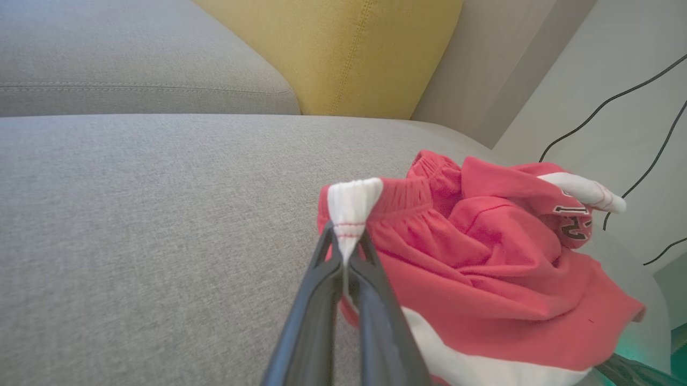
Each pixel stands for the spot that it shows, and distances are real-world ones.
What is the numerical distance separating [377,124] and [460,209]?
0.266 meters

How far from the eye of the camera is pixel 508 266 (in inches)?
5.46

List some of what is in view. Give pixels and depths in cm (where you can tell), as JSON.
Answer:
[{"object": "garment", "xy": [483, 268]}, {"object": "yellow cushion", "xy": [333, 48], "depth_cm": 49.6}]

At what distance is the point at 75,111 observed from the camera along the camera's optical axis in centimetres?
30.9

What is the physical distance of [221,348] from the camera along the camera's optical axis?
10.8cm

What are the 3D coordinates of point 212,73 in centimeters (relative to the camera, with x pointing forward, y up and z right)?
(42.5, 21.8, -21.6)

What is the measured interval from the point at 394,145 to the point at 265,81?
30.6 cm

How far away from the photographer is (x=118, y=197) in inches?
5.83

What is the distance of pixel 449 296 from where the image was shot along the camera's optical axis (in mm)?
120

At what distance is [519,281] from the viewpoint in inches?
5.52

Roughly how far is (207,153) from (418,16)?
20.04 inches

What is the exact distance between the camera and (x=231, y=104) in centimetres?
43.9

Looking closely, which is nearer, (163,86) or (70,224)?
(70,224)

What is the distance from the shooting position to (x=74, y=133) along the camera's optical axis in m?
0.185

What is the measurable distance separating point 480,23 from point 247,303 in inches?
28.85

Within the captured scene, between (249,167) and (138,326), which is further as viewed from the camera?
(249,167)

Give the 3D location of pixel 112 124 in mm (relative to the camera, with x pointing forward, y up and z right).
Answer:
(210, 67, -192)

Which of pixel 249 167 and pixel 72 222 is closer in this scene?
pixel 72 222
